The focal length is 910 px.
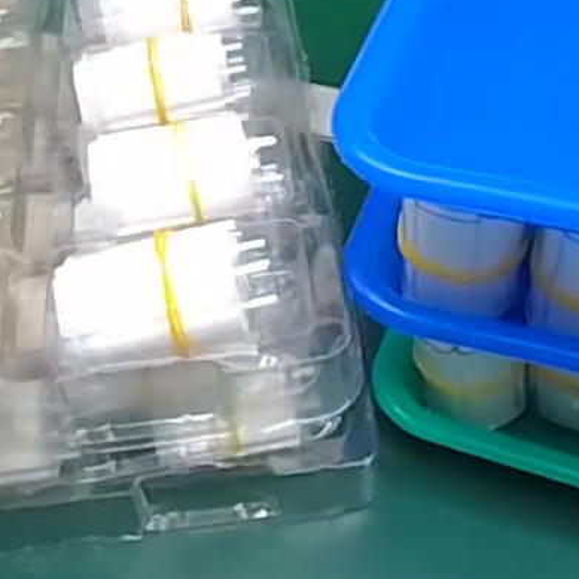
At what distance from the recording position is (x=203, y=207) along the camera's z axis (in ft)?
1.012

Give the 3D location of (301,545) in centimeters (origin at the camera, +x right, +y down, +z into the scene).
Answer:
(0.6, 12.7, 46.2)

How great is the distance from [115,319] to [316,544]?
22.4cm

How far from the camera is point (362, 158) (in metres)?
0.250

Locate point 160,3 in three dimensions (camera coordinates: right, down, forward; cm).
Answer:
(-5.4, -12.0, 37.6)

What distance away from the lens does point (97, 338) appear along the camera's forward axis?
0.276 metres

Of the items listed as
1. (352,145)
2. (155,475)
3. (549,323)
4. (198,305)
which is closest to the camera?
(352,145)

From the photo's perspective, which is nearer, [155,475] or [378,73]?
[378,73]

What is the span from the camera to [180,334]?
0.902ft

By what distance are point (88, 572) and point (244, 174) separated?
0.549ft

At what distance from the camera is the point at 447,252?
0.290m

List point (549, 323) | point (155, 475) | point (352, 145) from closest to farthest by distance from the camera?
point (352, 145), point (549, 323), point (155, 475)

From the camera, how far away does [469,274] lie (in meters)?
0.297

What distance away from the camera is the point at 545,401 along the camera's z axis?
1.174 ft

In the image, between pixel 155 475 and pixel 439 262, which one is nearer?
pixel 439 262

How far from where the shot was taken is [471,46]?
307mm

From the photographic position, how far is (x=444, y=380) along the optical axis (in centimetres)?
34.1

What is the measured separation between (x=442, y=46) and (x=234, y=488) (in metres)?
0.177

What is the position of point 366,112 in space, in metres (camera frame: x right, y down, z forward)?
(0.022, -0.049, 0.253)

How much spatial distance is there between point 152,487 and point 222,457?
28 millimetres

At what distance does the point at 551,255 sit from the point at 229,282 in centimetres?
9.9

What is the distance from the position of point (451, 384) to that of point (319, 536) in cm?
15.2

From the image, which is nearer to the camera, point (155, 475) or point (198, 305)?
point (198, 305)
